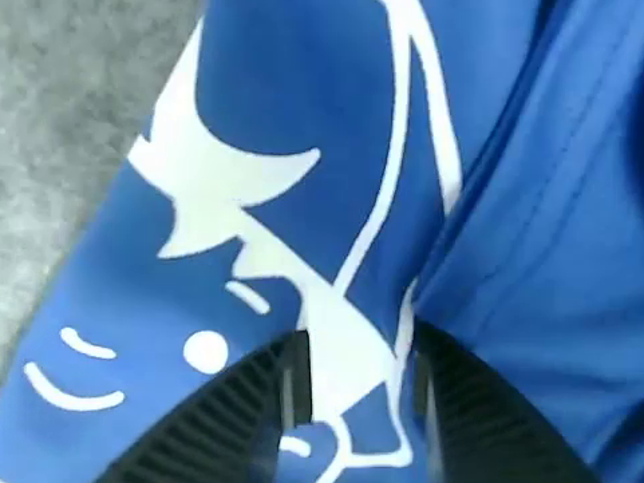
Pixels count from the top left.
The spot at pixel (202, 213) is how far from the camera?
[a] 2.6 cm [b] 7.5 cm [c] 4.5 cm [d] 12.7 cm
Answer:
d
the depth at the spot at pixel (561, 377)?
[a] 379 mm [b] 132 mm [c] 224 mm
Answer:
b
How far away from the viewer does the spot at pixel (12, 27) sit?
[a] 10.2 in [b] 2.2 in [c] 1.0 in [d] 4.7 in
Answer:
d
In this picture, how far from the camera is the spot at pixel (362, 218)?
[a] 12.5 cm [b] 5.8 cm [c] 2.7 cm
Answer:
a
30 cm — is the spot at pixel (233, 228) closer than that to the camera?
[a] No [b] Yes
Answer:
b
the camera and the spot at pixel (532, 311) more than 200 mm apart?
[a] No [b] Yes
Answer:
a
